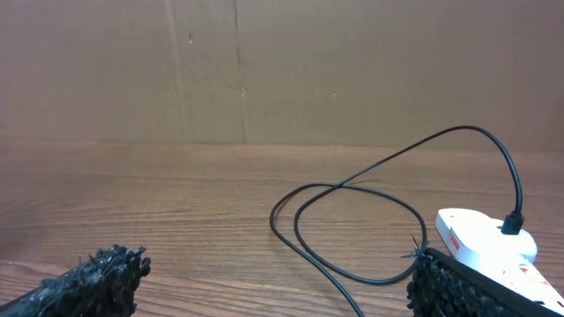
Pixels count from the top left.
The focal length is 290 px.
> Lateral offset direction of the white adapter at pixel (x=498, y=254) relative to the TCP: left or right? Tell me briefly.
Right!
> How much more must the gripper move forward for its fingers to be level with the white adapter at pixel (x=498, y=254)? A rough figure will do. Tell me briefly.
Something like 134 millimetres.
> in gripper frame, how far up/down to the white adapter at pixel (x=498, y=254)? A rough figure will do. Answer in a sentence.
The gripper should go 122 millimetres down.
